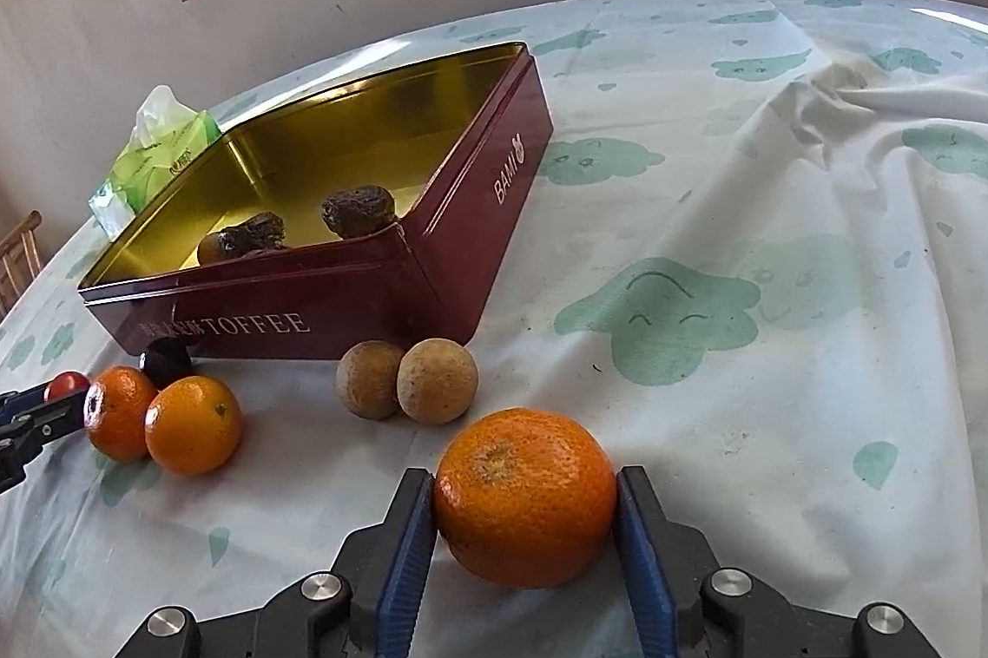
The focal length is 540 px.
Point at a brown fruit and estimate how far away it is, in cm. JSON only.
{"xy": [437, 378], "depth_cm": 14.7}
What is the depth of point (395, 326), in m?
0.171
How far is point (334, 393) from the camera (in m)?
0.179
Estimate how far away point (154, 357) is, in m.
0.199
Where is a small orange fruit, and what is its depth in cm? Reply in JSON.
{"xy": [114, 410], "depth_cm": 17.1}
